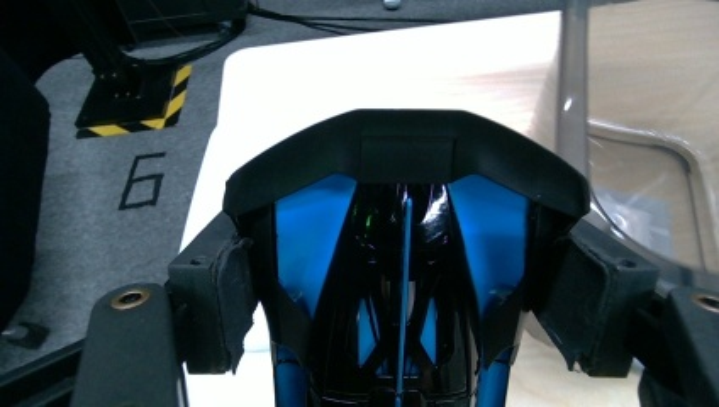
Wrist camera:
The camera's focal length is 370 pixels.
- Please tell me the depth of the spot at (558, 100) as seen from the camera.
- The camera is separated from the spot at (558, 100) by 32.4 cm.
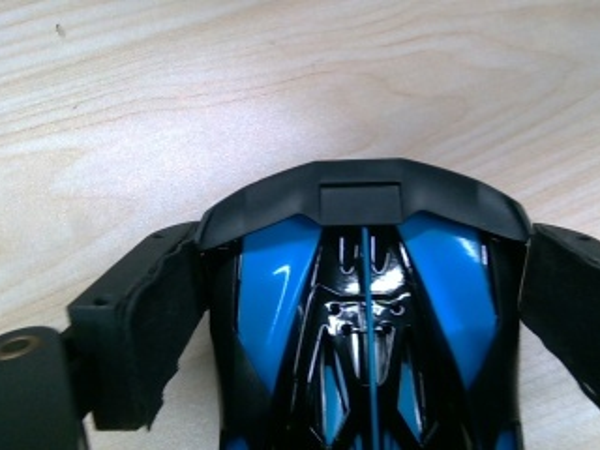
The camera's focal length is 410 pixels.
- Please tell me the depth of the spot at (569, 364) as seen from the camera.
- The camera is separated from the spot at (569, 364) by 7.2 cm.
